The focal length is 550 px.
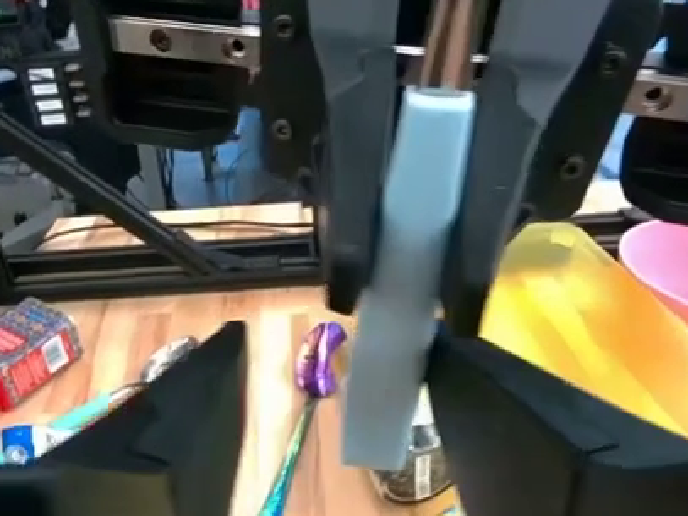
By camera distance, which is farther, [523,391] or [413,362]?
[413,362]

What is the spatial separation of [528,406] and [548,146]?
0.07 metres

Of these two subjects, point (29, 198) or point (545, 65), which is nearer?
point (545, 65)

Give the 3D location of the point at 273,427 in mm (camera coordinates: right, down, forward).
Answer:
(-54, 127, 412)

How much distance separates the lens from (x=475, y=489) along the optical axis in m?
0.09

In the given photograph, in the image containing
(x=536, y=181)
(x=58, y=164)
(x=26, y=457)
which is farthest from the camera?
(x=58, y=164)

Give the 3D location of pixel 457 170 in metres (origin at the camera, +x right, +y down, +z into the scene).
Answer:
(0.017, -0.014, 0.087)

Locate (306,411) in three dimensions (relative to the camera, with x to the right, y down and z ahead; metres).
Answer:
(-0.029, 0.118, 0.424)

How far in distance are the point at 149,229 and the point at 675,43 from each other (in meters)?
0.47

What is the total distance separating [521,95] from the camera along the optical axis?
0.305 feet

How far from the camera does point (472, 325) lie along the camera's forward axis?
9.3 cm

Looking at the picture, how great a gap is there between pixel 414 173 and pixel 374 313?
0.03 meters

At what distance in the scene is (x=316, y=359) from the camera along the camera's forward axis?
1.449 feet

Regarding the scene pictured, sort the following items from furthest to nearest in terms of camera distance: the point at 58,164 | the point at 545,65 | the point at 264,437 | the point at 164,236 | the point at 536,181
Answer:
the point at 164,236, the point at 58,164, the point at 264,437, the point at 536,181, the point at 545,65

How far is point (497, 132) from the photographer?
0.09 m

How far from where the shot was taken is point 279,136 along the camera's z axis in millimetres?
133

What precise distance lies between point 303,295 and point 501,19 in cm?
46.8

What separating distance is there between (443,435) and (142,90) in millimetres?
126

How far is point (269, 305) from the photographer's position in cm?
53.9

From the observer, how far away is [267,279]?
1.840ft

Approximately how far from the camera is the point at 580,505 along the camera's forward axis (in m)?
0.07

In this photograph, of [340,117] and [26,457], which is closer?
[340,117]

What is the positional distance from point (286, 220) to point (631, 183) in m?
0.53
